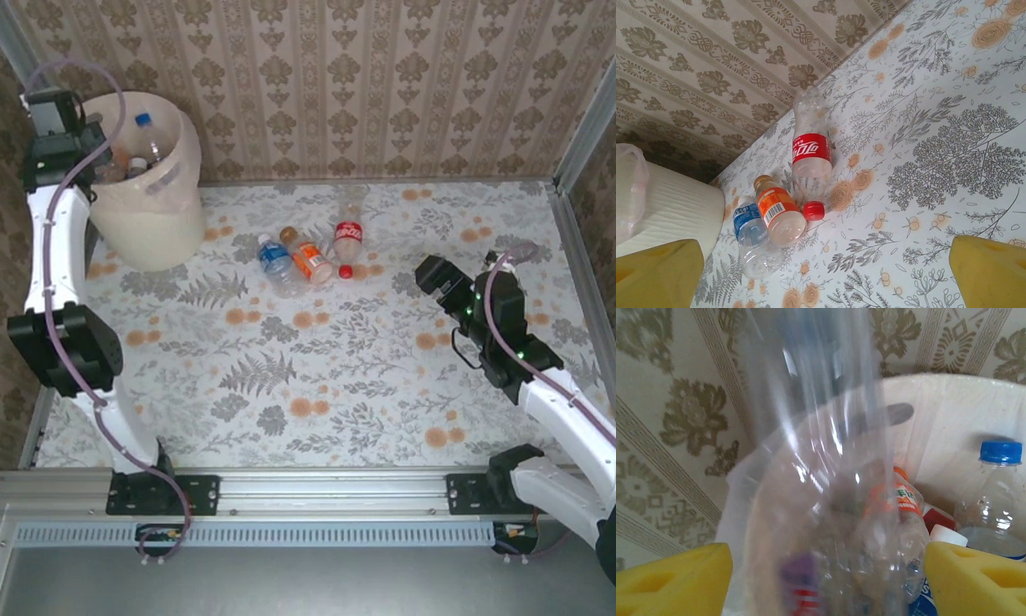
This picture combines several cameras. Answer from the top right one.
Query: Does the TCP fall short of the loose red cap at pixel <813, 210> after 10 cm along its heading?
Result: Yes.
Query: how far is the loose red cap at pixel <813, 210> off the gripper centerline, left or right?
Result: Should be 0.012 m left.
